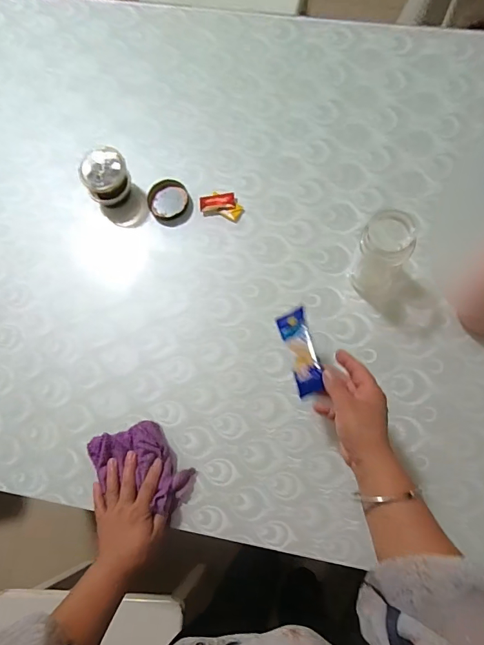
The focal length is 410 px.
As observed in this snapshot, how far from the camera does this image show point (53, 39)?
0.842 m

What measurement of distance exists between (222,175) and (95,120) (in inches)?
9.58

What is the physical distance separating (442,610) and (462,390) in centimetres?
33.4

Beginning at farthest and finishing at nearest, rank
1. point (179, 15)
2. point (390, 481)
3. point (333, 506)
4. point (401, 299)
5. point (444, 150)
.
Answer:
1. point (179, 15)
2. point (444, 150)
3. point (401, 299)
4. point (333, 506)
5. point (390, 481)

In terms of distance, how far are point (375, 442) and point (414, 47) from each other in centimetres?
65.6

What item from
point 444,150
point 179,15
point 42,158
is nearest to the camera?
point 444,150

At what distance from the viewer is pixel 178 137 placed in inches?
30.46

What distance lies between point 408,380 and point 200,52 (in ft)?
2.124

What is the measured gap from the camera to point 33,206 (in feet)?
2.489

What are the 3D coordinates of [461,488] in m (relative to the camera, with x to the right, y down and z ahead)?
(0.297, 0.232, 0.507)

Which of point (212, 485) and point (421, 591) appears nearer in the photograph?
point (421, 591)

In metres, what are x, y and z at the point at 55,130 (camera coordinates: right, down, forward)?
(-0.312, -0.293, 0.792)

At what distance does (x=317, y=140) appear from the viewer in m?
0.727

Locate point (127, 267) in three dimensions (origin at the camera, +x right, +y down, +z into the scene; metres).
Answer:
(-0.179, -0.065, 0.685)

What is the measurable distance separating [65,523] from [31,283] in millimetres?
825

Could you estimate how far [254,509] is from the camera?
529mm

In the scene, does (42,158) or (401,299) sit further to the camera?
(42,158)

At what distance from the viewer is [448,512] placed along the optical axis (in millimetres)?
494

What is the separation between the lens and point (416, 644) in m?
0.245

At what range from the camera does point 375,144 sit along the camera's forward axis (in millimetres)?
717

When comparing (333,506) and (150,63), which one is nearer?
(333,506)

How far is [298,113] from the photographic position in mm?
749

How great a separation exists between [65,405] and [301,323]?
37.2 cm
